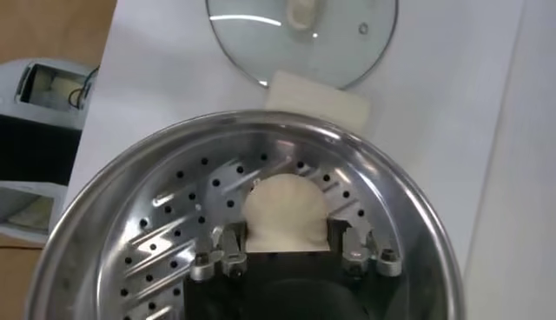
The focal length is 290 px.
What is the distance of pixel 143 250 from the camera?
0.843 feet

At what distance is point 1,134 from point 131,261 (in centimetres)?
70.2

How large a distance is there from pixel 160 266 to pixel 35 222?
937 mm

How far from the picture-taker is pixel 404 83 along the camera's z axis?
17.22 inches

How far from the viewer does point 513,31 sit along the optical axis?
1.461 ft

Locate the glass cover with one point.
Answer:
[348, 51]

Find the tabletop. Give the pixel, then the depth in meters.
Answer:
(453, 130), 0.443 meters

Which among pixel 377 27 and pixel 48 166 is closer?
pixel 377 27

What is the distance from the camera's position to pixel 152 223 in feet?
0.848

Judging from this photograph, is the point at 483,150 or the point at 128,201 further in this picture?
the point at 483,150

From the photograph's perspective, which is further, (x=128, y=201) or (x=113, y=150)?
(x=113, y=150)

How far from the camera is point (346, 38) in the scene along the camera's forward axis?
42.8 centimetres

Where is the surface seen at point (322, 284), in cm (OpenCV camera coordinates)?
(2.1, 5.8, 13.8)

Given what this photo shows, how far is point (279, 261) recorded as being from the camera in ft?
0.522

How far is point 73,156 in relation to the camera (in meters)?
0.843

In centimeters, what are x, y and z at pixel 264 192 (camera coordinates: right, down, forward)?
(-1.2, 2.2, 23.3)

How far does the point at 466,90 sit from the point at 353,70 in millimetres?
183

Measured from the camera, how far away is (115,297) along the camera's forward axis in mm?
252

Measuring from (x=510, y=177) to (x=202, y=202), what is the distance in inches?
18.24
